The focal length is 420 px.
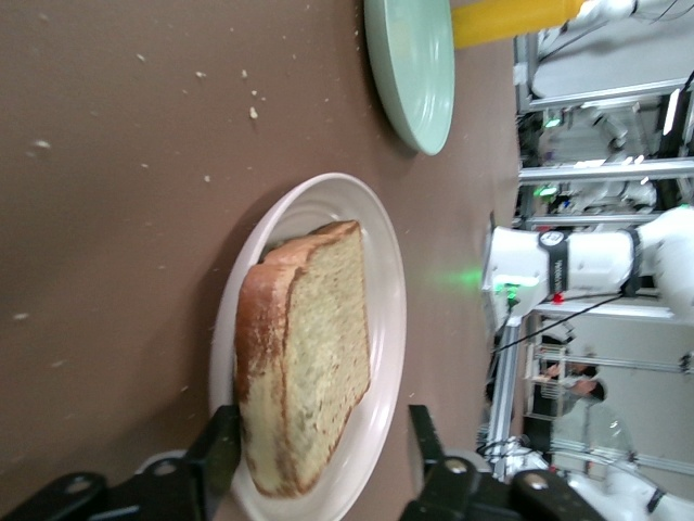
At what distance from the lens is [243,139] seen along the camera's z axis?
206mm

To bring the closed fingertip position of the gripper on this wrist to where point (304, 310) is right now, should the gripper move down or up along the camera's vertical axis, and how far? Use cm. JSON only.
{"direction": "up", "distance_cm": 4.2}

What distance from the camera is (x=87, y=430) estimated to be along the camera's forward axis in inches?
5.53

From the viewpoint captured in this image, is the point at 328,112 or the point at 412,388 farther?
the point at 412,388

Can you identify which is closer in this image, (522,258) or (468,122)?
(468,122)

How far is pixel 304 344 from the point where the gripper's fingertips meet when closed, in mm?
35

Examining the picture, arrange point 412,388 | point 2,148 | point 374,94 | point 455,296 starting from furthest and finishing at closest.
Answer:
1. point 455,296
2. point 412,388
3. point 374,94
4. point 2,148

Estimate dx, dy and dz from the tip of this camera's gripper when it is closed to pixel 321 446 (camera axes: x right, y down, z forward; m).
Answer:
(-0.004, 0.025, 0.038)

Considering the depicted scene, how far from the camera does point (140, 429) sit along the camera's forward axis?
0.518ft

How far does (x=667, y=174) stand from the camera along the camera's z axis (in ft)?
4.263

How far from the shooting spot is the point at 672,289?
26.93 inches

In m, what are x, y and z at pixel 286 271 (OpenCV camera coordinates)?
(-0.027, 0.003, 0.176)

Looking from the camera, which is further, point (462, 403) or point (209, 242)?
point (462, 403)

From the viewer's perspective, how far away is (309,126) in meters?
0.257

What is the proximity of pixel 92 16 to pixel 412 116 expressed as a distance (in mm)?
300

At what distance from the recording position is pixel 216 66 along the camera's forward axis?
189 millimetres

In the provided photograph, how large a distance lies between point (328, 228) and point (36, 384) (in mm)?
150

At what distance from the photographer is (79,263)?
13.7 cm

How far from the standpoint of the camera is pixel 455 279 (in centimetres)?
60.9

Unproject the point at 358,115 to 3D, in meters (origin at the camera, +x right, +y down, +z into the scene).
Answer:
(0.006, -0.112, 0.316)

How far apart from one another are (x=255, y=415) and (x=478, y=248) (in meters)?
0.672

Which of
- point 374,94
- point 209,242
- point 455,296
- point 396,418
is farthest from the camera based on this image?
point 455,296

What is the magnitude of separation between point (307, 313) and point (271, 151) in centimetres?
9.4

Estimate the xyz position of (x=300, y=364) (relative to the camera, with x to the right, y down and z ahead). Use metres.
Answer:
(-0.021, 0.042, 0.178)

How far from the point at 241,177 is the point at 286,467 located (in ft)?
0.434

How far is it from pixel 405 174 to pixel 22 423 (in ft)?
1.147

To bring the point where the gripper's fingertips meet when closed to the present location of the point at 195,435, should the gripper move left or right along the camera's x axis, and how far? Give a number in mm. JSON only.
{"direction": "left", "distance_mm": 57}
